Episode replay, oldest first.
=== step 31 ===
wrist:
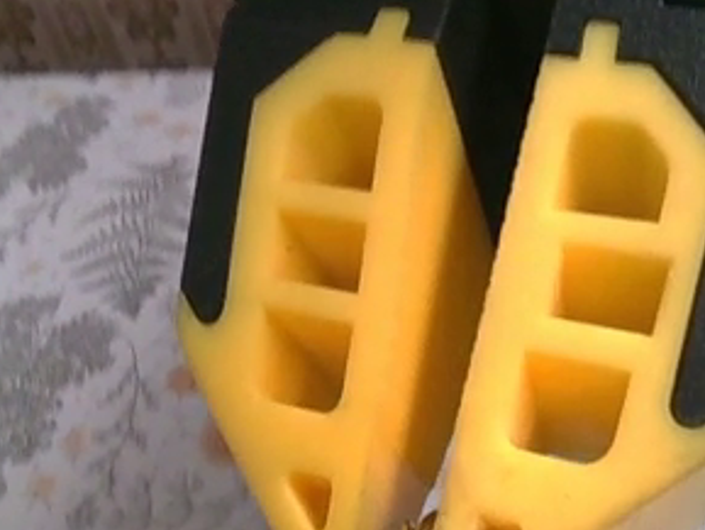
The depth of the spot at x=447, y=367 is 12.1 cm.
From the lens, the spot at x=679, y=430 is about 8.8 cm away.
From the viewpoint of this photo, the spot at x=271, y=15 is 10.9 cm away.
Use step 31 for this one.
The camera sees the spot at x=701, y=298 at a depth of 8.9 cm.
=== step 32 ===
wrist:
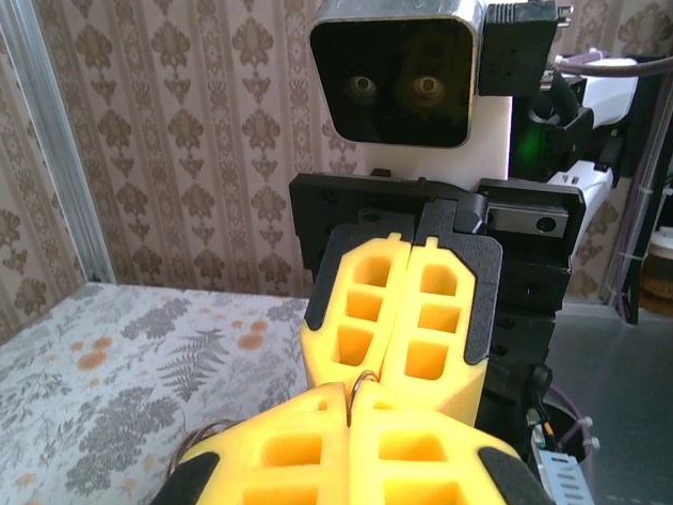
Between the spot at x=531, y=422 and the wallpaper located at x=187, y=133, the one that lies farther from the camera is the wallpaper located at x=187, y=133.
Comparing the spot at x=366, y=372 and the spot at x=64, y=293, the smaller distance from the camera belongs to the spot at x=366, y=372.
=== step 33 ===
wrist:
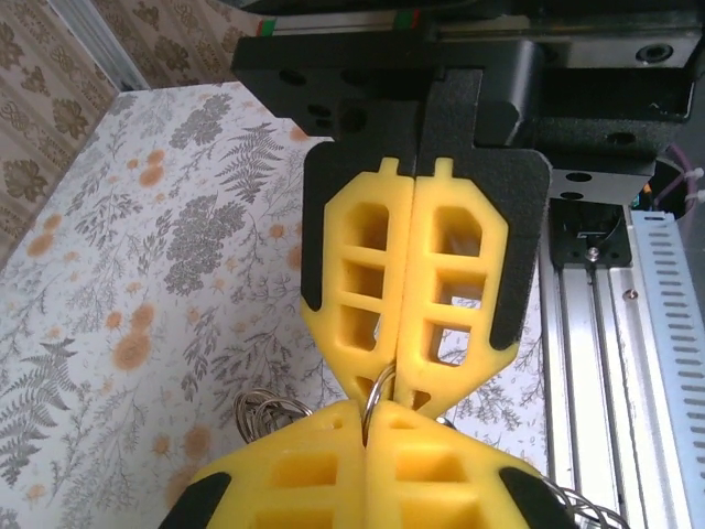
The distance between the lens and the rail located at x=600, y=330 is 38.9 cm.
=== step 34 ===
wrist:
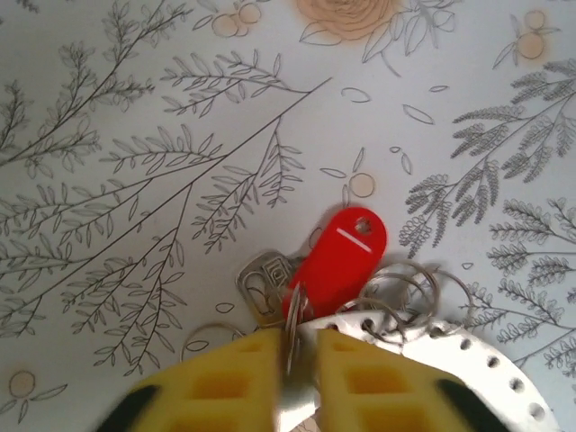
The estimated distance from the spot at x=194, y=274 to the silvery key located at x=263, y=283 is 2.4 cm.
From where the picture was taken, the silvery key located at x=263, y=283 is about 12.2 cm away.
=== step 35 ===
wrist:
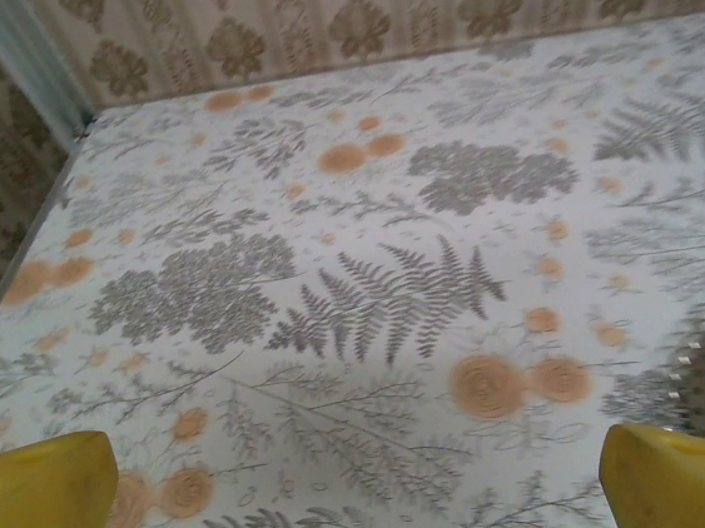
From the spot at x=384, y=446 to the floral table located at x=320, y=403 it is 4.7 cm.
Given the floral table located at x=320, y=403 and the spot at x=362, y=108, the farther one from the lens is the spot at x=362, y=108.
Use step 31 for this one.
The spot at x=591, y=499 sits 9.0 cm from the camera.
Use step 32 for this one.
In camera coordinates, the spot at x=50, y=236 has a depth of 79.7 cm.
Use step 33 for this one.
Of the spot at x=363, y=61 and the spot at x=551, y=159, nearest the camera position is the spot at x=363, y=61.
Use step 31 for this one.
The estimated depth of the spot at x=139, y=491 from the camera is 49.2 cm.
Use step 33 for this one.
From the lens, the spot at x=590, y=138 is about 10.8 cm away.
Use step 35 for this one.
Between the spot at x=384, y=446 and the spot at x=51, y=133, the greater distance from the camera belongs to the spot at x=51, y=133.
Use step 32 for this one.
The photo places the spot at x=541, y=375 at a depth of 41.0 cm.
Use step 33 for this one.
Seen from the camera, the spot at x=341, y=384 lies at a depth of 10.6 cm.
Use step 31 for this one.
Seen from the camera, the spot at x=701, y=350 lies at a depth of 8.8 cm.
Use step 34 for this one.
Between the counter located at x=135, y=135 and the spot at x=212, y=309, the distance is 6.7 cm.
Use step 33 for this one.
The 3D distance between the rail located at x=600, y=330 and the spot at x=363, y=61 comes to 38.5 cm.
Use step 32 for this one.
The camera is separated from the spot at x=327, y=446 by 6.6 cm.
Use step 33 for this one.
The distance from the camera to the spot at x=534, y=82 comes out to 8.4 cm.
